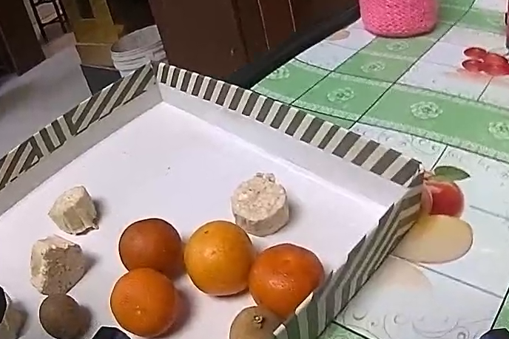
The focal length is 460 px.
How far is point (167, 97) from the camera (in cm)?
32.8
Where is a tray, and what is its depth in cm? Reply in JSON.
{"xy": [163, 142], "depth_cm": 30.1}
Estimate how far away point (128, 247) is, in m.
0.203
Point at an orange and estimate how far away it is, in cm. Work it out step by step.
Location: (217, 255)
Edges: (218, 221), (218, 295)
Size in pixels = 295 - 221 = 74 px
Physical size ≈ 3.3 cm
Depth = focal length * physical size / size in pixels = 460 * 3.3 / 74 = 20.5 cm
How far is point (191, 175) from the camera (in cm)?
27.2
